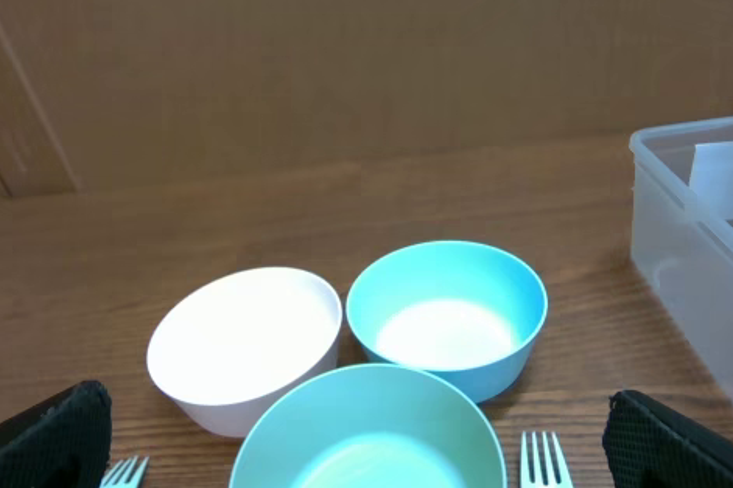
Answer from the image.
In the left-right direction, how far is the teal cup located at (448, 297) from the fingers? I need it in centimeters. Digits only. Use signs: + is left.
Answer: -6.3
Vertical misalignment, gripper frame, to the fork located at (120, 482): how much and which way? I need it in centimeters. Digits only. Positive means up.
Answer: -17.0
How far back from the lens is the teal cup located at (448, 297)? I need it in centimeters. Digits only.
Answer: 37.0
Right or left: which way to slide the gripper toward the fork located at (120, 482)?
Answer: left
The distance from the gripper fingertips to the green bowl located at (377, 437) is what? I need it in centimeters. Digits only.
Answer: 19.5
Along the gripper's forward direction, how far do the fingertips have left to the fork located at (120, 482)? I need it in centimeters. Digits only.
Answer: 11.1
